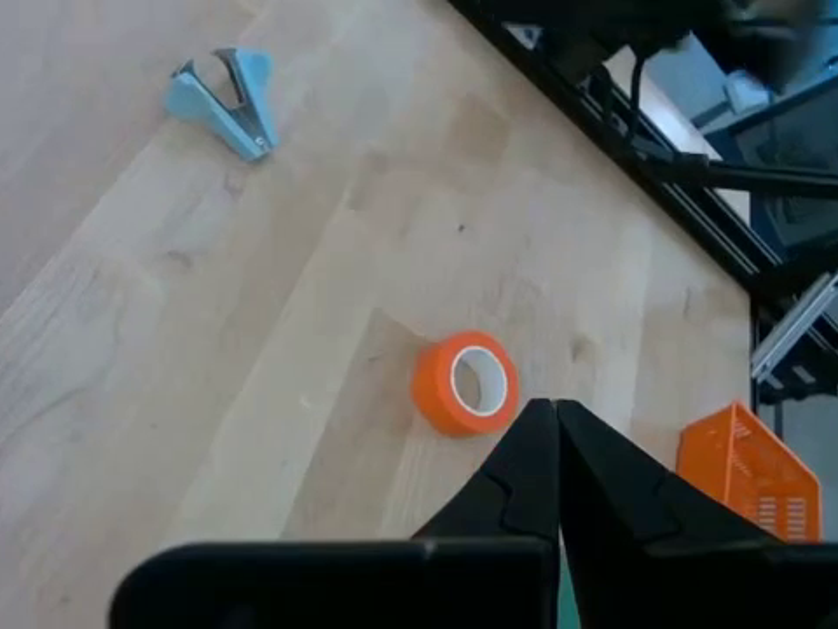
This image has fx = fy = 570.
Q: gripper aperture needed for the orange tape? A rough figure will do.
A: 6 centimetres
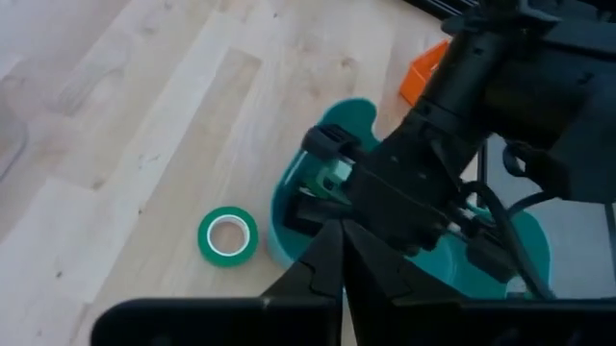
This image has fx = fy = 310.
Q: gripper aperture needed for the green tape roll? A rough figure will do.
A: 6 centimetres
